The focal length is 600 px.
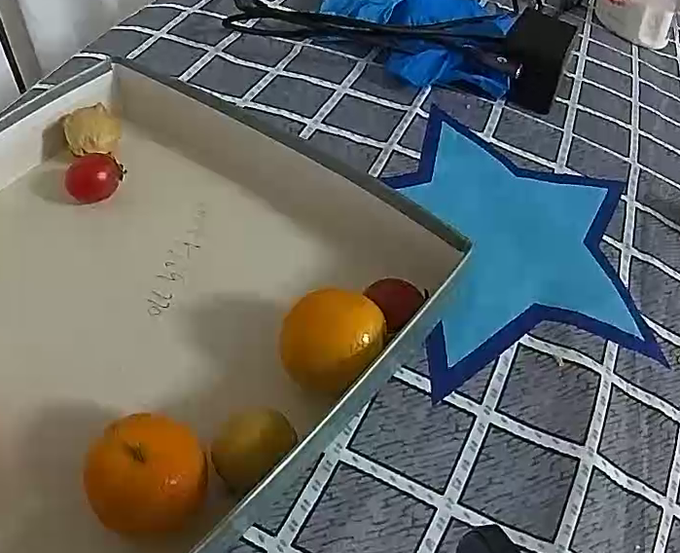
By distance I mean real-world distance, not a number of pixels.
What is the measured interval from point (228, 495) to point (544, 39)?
0.298m

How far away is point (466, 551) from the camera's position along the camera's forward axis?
0.102 meters

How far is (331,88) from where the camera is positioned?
33.2cm

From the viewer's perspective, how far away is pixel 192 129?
10.73 inches

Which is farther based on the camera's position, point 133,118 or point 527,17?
point 527,17

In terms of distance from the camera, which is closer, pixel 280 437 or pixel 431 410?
pixel 280 437

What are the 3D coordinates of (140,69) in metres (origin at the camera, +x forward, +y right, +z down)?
(0.280, -0.095, -0.107)

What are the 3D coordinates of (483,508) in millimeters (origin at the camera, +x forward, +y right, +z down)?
(188, 51, 75)

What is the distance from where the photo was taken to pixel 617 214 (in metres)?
0.287

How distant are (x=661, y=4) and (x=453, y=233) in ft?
1.169

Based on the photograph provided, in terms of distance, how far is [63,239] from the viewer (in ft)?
0.792

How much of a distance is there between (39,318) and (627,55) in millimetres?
448

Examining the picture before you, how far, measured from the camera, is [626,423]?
213 mm

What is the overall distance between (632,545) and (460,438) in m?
0.077

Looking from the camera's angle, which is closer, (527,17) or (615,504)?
(615,504)

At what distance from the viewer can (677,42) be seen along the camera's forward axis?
454 mm

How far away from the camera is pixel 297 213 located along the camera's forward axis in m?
0.255
